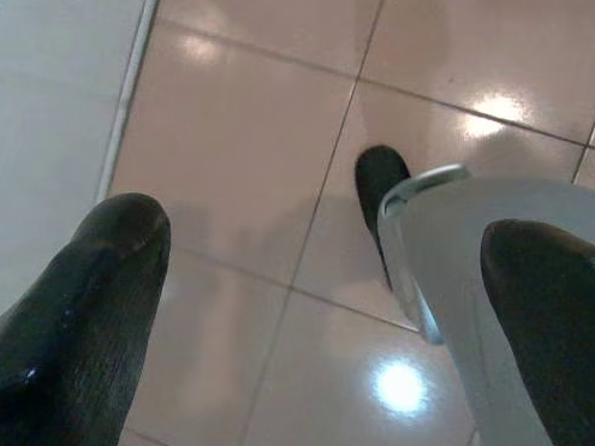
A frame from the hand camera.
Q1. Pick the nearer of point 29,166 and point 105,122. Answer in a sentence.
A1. That would be point 29,166.

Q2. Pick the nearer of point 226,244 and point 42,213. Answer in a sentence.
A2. That would be point 42,213.

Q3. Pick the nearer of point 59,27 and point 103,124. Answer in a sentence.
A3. That would be point 59,27.

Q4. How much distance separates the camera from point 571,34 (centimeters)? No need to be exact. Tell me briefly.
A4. Somewhere near 57 cm.

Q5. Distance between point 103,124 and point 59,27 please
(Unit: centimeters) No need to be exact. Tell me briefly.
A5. Just about 17 cm.

